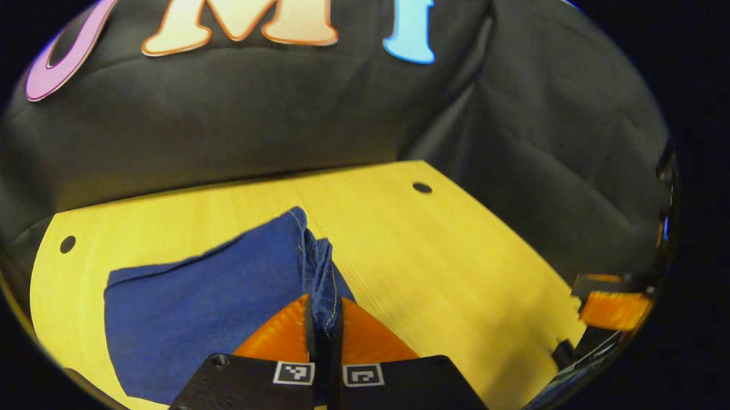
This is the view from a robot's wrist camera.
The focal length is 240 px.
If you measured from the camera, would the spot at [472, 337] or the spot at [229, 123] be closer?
The spot at [472, 337]
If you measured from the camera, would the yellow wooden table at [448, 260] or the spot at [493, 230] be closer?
The yellow wooden table at [448, 260]
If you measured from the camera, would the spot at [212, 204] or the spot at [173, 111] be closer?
The spot at [173, 111]
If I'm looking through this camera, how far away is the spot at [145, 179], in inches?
12.1 inches
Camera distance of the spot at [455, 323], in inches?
12.1 inches
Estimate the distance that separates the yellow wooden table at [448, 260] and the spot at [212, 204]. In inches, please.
19.0 inches
